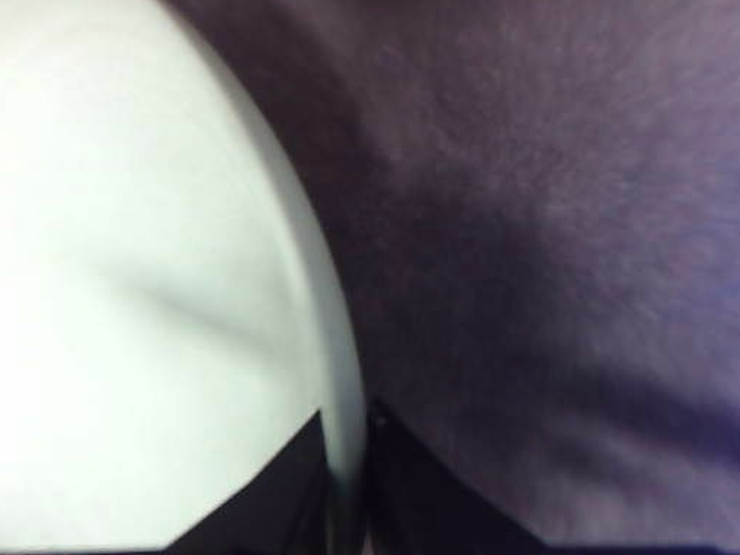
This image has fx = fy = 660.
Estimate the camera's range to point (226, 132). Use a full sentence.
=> In this image, the depth of point (226, 132) is roughly 0.138 m.
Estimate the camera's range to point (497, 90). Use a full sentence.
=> In this image, the depth of point (497, 90) is roughly 0.131 m.
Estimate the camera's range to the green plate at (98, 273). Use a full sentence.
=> In this image, the depth of the green plate at (98, 273) is roughly 0.184 m.
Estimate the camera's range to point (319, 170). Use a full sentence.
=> In this image, the depth of point (319, 170) is roughly 0.155 m.
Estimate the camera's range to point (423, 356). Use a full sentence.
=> In this image, the depth of point (423, 356) is roughly 0.149 m.
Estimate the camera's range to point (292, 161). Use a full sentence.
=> In this image, the depth of point (292, 161) is roughly 0.158 m.
